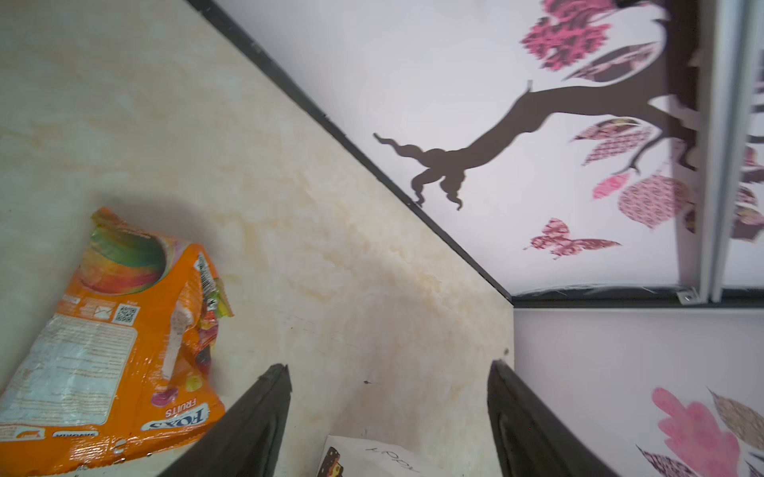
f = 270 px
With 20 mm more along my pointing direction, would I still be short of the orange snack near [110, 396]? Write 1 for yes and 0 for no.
1
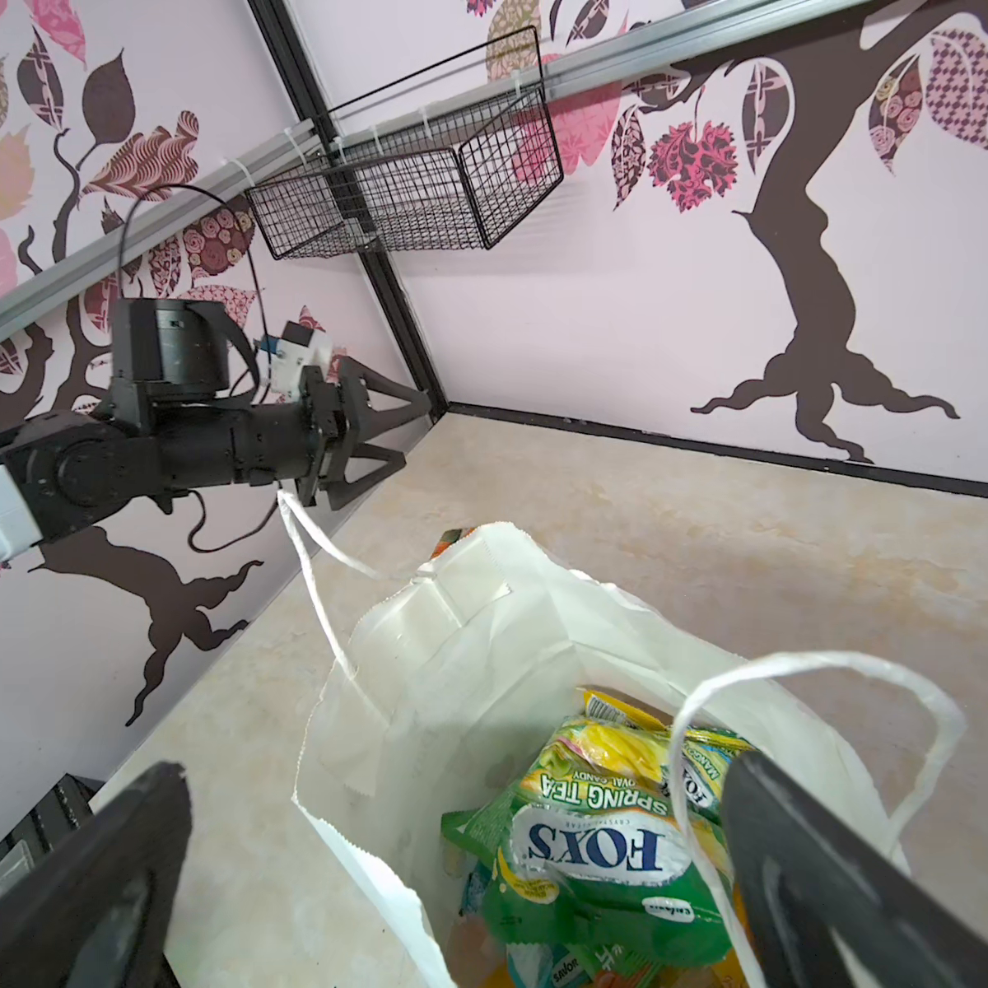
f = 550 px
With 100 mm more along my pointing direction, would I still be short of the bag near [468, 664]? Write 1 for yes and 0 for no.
1
